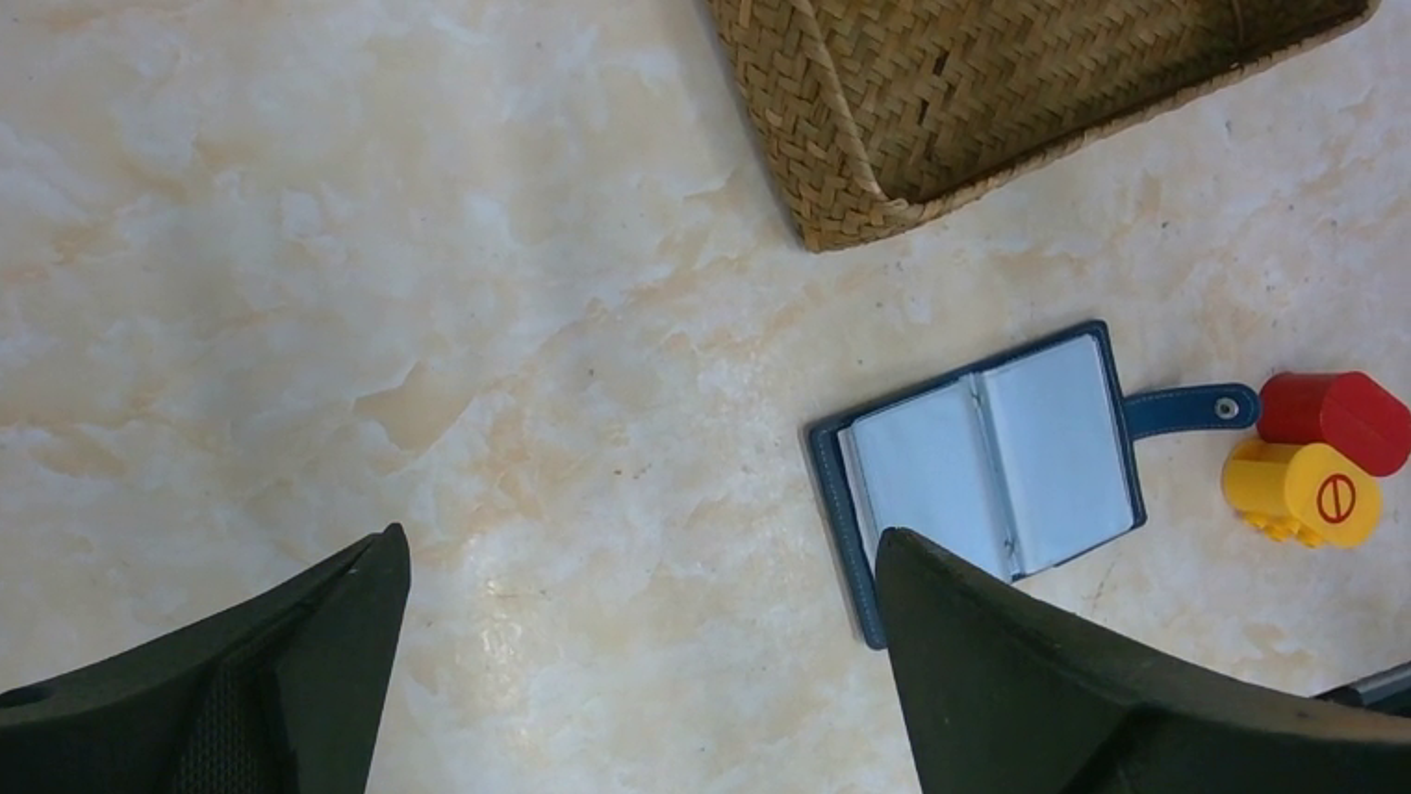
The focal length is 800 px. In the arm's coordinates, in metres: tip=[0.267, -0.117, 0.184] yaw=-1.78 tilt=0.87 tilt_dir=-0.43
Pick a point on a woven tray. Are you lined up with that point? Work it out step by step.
Woven tray: at (918, 97)
Where the gripper would land if it went straight down: (532, 482)
Gap right in the picture ≈ 0.163 m
Gap up in the picture ≈ 0.162 m
Picture right, in the arm's axes = (cos(yaw), sin(yaw)) = (cos(-1.78), sin(-1.78)) = (-0.208, -0.978)
Picture up, in the arm's axes = (-sin(yaw), cos(yaw)) = (0.978, -0.208)
Move = gap right * picture right + gap up * picture up = 0.163 * (-0.208, -0.978) + 0.162 * (0.978, -0.208) = (0.125, -0.193) m
Target = tip + move = (0.267, -0.117) + (0.125, -0.193) = (0.392, -0.310) m
Distance to move = sqrt(0.125^2 + (-0.193)^2) = 0.230 m
Lined up (within 0.02 m)? 0.230 >= 0.02, so no
